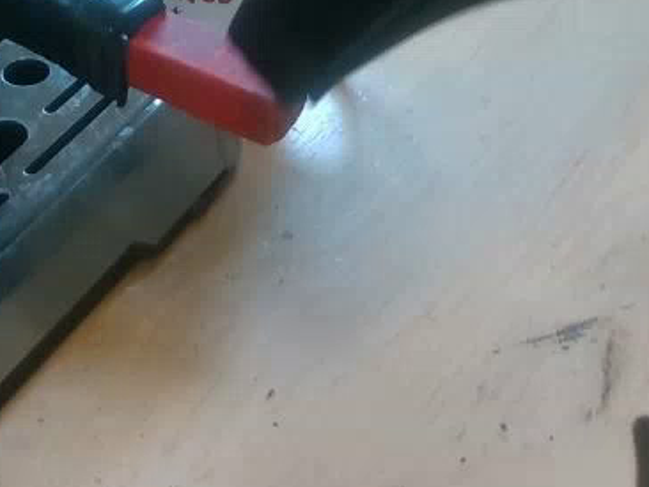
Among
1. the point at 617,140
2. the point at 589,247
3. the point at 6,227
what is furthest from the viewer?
the point at 617,140

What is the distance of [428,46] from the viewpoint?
0.561m

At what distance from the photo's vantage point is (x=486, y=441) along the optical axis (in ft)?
1.262

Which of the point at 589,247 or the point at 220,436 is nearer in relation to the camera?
the point at 220,436

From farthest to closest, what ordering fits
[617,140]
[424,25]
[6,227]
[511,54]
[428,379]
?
[511,54] > [617,140] > [428,379] > [6,227] > [424,25]

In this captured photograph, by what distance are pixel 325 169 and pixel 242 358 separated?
0.118 meters

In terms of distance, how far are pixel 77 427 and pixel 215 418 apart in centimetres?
4.9

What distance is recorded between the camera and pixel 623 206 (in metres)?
0.478

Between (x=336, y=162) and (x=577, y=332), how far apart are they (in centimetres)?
13.6

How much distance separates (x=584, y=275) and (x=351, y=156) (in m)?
0.118

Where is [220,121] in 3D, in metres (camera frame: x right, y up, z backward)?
(-0.027, 0.032, -0.282)

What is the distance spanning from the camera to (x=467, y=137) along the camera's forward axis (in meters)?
0.509

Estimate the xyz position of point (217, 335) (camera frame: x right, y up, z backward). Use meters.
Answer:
(-0.041, -0.036, -0.414)

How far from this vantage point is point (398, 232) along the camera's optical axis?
1.508 ft

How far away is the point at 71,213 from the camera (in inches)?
15.06

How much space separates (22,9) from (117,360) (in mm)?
151

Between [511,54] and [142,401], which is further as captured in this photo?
[511,54]

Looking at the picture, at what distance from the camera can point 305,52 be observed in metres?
0.251

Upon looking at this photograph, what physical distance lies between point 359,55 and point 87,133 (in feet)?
0.620

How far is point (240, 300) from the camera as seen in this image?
428mm

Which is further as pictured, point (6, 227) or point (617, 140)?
point (617, 140)

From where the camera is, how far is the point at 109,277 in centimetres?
43.3

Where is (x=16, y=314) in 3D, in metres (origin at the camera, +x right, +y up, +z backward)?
(-0.104, -0.024, -0.362)
